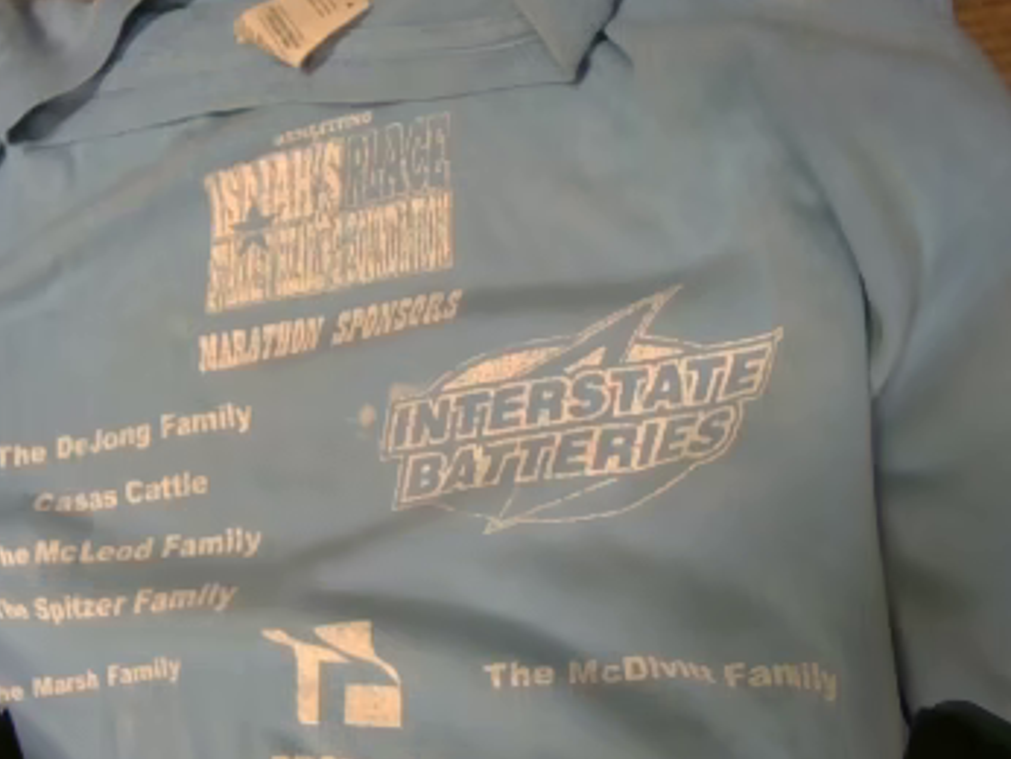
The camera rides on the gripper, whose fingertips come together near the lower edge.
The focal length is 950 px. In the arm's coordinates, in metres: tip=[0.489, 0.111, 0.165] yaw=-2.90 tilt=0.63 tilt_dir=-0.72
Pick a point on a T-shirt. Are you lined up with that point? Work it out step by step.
T-shirt: pixel (471, 418)
Where the gripper would land, going straight down: (695, 588)
Offset right in the image ≈ -0.063 m
Offset up in the image ≈ 0.043 m
Image right, in the arm's axes = (cos(yaw), sin(yaw)) = (cos(-2.90), sin(-2.90)) = (-0.971, -0.239)
Image up, in the arm's axes = (-sin(yaw), cos(yaw)) = (0.239, -0.971)
Move = offset right × image right + offset up × image up = -0.063 × (-0.971, -0.239) + 0.043 × (0.239, -0.971) = (0.071, -0.027) m
Goal = tip + move = (0.489, 0.111) + (0.071, -0.027) = (0.560, 0.084) m
Distance to move = √(0.071² + (-0.027)²) = 0.076 m
Lined up (within 0.02 m)? 0.076 ≥ 0.02, so no
